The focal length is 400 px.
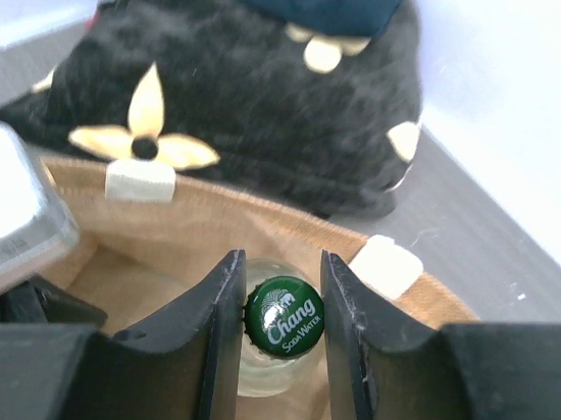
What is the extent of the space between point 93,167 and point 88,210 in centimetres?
4.9

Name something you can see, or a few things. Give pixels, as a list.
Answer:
- clear glass bottle (286, 317)

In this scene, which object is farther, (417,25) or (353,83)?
(417,25)

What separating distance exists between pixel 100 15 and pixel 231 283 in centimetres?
50.2

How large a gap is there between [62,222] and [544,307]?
0.647m

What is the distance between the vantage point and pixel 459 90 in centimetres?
60.3

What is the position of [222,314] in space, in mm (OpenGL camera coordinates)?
(-12, -23, -87)

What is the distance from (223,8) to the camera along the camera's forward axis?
0.456 meters

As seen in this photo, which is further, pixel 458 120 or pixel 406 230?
pixel 458 120

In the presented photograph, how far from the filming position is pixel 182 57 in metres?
0.438

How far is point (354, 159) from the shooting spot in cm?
46.5

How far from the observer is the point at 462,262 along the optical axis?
0.562 metres

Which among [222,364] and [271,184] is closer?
[222,364]

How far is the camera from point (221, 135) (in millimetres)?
469

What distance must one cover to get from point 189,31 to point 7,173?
385mm

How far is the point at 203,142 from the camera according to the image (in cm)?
47.7

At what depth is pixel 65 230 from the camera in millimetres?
124

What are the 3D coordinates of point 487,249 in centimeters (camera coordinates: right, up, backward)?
(30.6, -5.8, -58.4)
